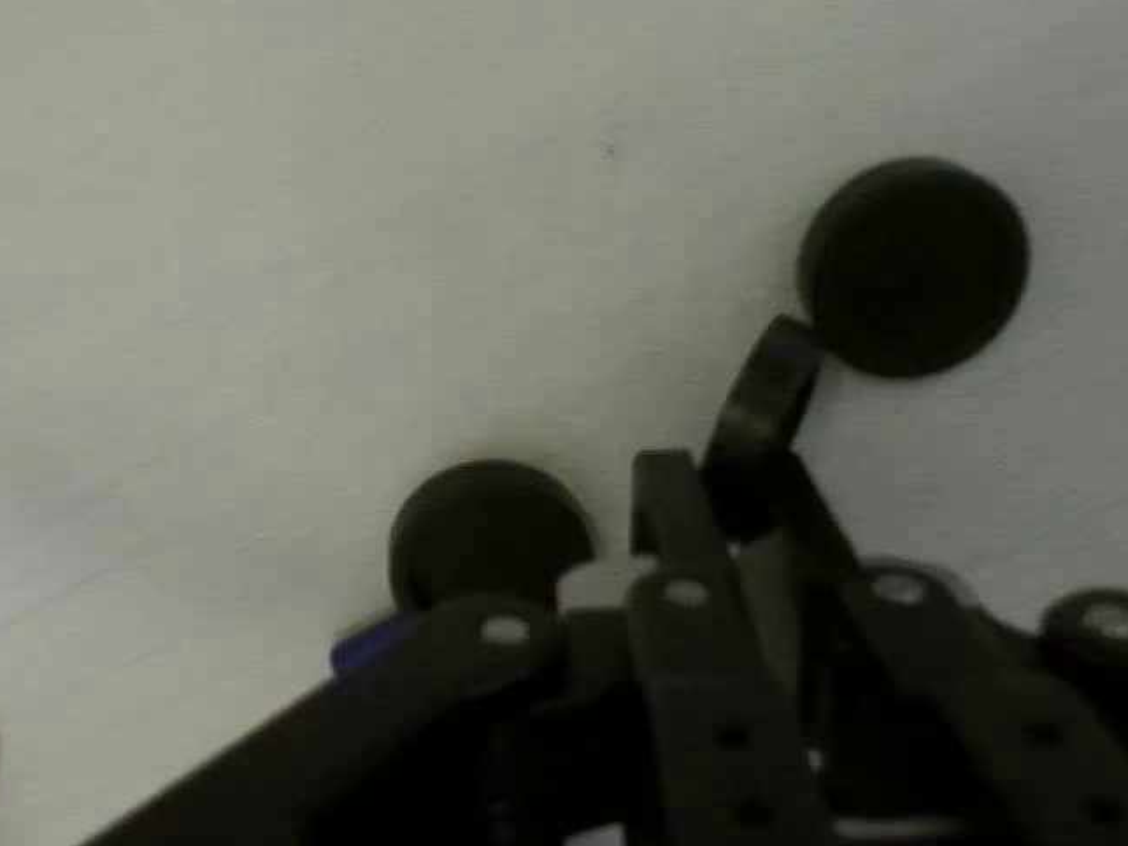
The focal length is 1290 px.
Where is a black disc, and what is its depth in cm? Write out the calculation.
Position in the image: (913, 251)
Edge pixels: (861, 369), (961, 169)
Span in pixels = √((961 - 861)² + (369 - 169)²) = 224 px
Physical span ≈ 3.0 cm
Depth = focal length · physical span / span in pixels = 1290 · 3.0 / 224 = 17.3 cm
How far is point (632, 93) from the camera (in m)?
0.167
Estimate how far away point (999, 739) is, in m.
0.096
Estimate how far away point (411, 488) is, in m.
0.190
